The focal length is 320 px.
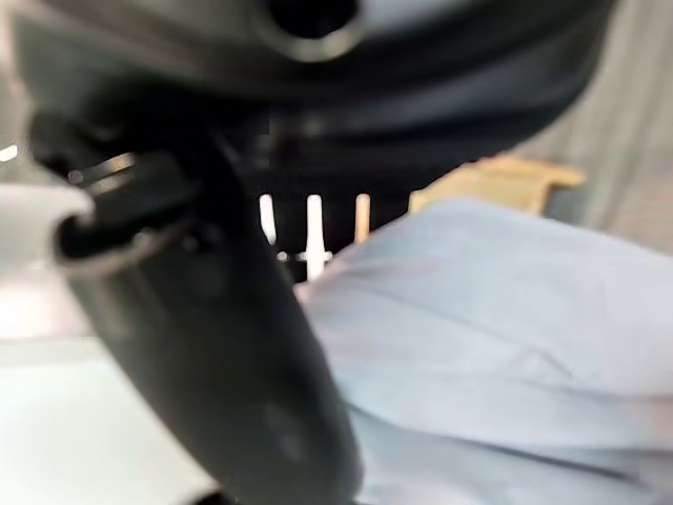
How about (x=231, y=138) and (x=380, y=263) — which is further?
(x=380, y=263)

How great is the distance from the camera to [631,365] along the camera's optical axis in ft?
0.35

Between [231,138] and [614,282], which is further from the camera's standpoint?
[614,282]

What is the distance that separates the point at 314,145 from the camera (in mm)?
72

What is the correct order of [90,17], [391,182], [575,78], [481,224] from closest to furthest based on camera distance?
[90,17] → [575,78] → [391,182] → [481,224]

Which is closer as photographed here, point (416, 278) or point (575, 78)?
point (575, 78)

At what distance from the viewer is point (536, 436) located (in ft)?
0.31

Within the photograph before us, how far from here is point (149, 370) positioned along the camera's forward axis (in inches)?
2.19

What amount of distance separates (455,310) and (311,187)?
0.224 ft

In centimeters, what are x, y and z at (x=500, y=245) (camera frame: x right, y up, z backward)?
(6.4, 0.7, -12.4)

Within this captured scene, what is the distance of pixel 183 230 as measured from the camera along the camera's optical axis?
47 mm

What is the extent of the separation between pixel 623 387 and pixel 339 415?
99mm

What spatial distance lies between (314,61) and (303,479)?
0.08 m

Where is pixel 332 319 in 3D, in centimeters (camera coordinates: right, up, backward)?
(-0.1, -1.8, -10.4)

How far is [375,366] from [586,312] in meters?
0.08

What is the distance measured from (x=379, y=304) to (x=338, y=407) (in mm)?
45

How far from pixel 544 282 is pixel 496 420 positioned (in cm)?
5.5

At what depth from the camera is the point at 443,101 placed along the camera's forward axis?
66 mm

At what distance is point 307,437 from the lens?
0.217ft

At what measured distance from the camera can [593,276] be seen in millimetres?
124

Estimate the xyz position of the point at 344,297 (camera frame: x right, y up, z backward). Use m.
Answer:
(0.003, -0.012, -0.109)

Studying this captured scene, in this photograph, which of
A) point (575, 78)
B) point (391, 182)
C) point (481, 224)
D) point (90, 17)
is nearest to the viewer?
point (90, 17)

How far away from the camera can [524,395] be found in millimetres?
107
